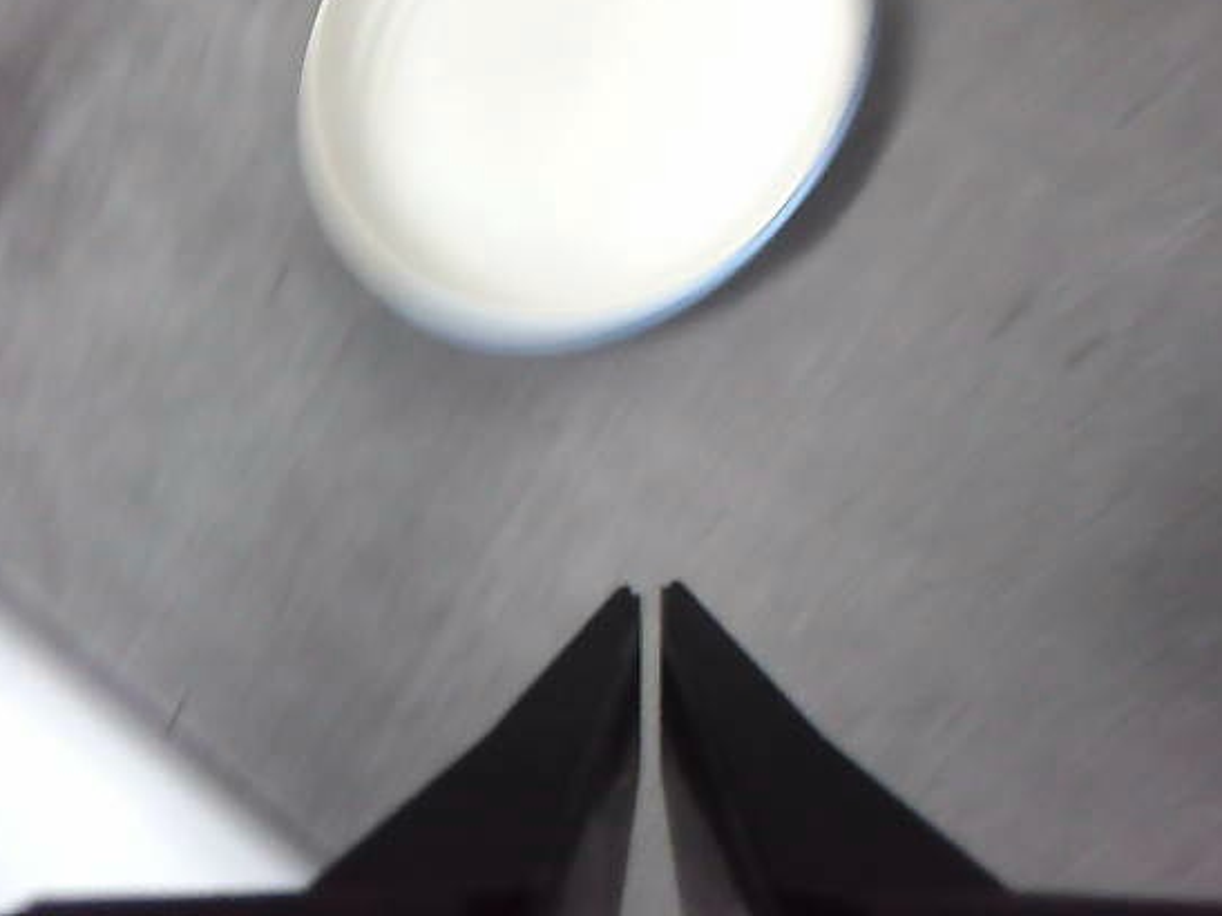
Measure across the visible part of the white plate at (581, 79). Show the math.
Real span ≈ 20.9 cm
Edges: (300, 98), (861, 98)
Span in pixels = 861 − 300 = 561 px
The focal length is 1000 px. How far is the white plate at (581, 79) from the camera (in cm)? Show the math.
Distance = focal length × real span / span in pixels = 1000 × 20.9 / 561 = 37.3 cm
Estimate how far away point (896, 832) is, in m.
0.072
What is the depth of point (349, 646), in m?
0.350
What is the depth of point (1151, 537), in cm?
29.1
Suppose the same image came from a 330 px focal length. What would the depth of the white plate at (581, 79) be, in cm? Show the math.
Distance = focal length × real span / span in pixels = 330 × 20.9 / 561 = 12.3 cm
